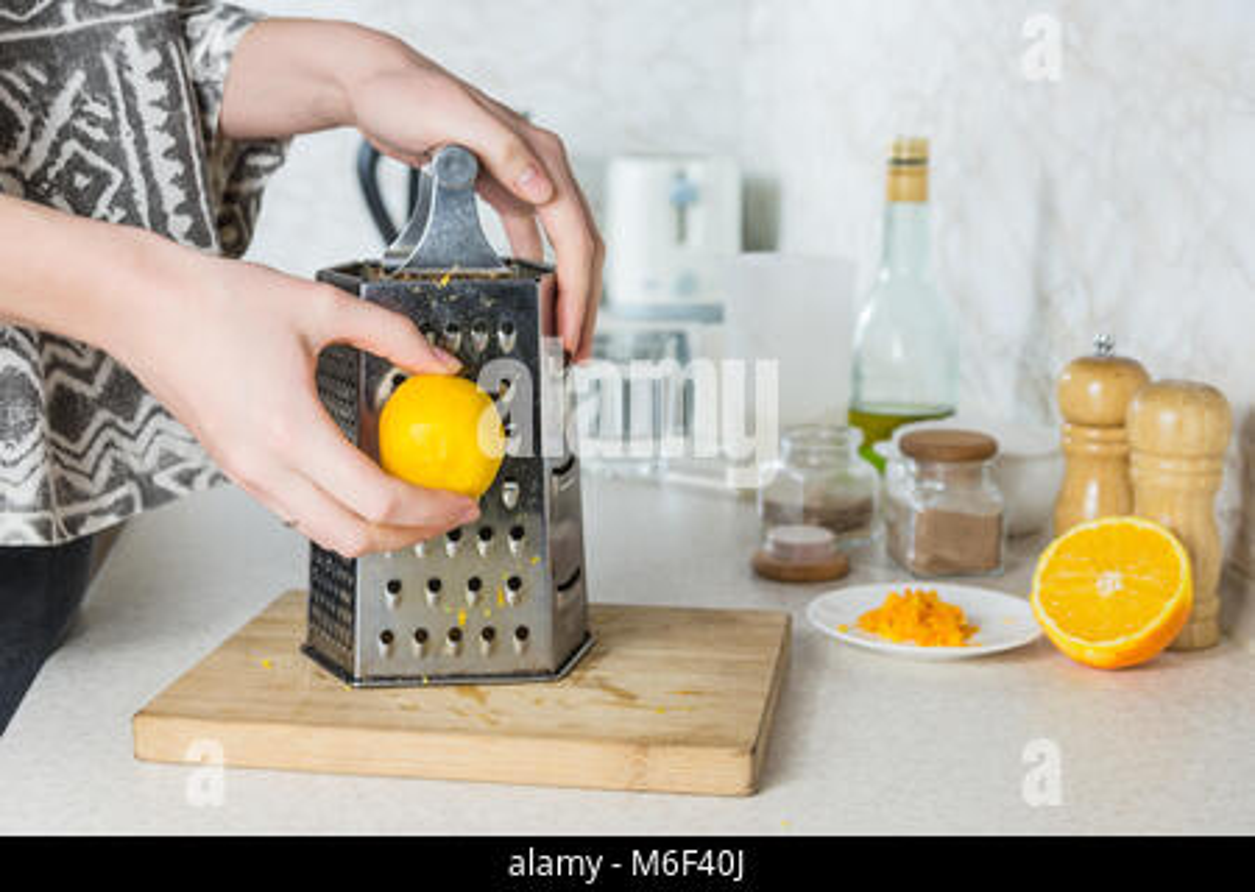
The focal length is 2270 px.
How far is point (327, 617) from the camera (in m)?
1.06
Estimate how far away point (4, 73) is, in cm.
111.7
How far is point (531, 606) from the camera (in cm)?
104.7
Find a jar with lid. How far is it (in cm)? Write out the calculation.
Location: (946, 505)
Endpoints: (941, 430), (949, 575)
Size in the image = sqrt((949 - 941)^2 + (575 - 430)^2) = 145 px
True size ≈ 7.9 cm
Distance from the camera = focal length * true size / size in the image = 2270 * 7.9 / 145 = 123.7 cm
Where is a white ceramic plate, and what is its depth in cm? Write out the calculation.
Location: (971, 600)
Endpoints: (807, 611), (1038, 628)
Size in the image = sqrt((1038 - 807)^2 + (628 - 611)^2) = 232 px
True size ≈ 11.7 cm
Distance from the camera = focal length * true size / size in the image = 2270 * 11.7 / 232 = 114.5 cm
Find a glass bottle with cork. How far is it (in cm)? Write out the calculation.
Location: (904, 319)
Endpoints: (882, 469), (913, 137)
Size in the image = sqrt((913 - 882)^2 + (469 - 137)^2) = 333 px
True size ≈ 21.0 cm
Distance from the camera = focal length * true size / size in the image = 2270 * 21.0 / 333 = 143.2 cm
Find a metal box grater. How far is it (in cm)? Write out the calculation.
Location: (528, 503)
Endpoints: (455, 146), (461, 681)
Size in the image = sqrt((461 - 455)^2 + (681 - 146)^2) = 535 px
True size ≈ 24.5 cm
Distance from the camera = focal length * true size / size in the image = 2270 * 24.5 / 535 = 104.0 cm
